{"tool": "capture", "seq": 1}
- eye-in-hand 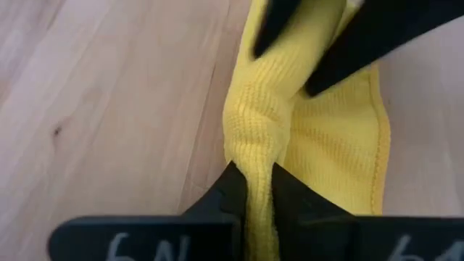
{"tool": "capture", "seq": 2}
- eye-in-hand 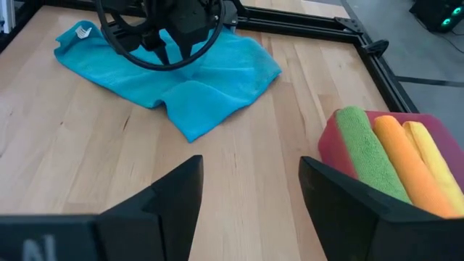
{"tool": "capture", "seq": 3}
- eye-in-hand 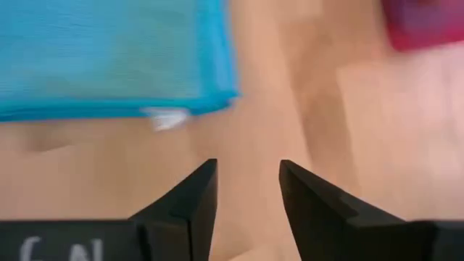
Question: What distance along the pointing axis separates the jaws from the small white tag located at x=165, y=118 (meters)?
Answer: About 0.058 meters, forward only.

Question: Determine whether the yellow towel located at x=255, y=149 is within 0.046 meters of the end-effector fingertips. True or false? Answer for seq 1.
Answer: true

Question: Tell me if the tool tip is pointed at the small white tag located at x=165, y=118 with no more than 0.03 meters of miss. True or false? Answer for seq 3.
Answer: false

